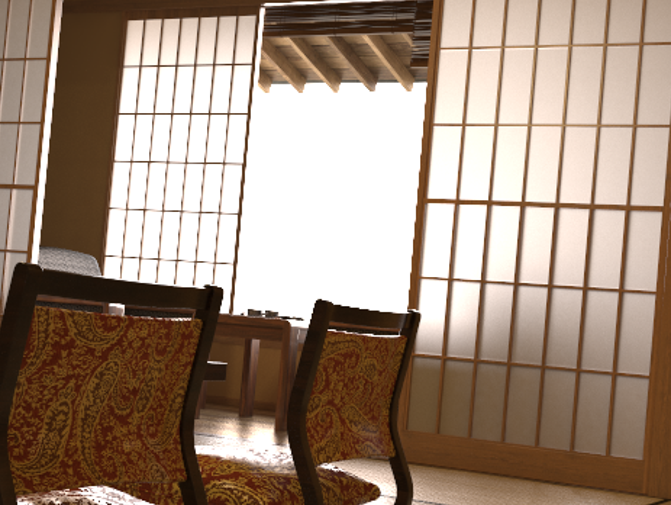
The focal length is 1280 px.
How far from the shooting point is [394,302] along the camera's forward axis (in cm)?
1360

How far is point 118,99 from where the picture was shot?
784 cm

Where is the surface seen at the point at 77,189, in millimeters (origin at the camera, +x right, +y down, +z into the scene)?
(-1572, -383, 7931)

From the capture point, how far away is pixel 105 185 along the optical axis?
308 inches

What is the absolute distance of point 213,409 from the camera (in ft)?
22.1

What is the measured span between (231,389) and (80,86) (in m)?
2.17

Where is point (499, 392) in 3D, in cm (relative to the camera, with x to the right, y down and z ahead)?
(91, 78, 709)

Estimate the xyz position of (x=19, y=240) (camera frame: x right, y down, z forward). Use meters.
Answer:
(-2.10, -0.08, 8.64)

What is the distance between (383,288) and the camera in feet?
44.9

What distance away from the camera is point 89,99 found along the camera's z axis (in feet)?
26.1

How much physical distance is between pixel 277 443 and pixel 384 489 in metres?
1.30

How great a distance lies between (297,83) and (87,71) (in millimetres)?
1729

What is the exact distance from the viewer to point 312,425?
281 centimetres

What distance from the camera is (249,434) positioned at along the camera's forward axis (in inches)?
215

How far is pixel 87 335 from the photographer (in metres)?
2.10

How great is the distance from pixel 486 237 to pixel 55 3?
2399mm
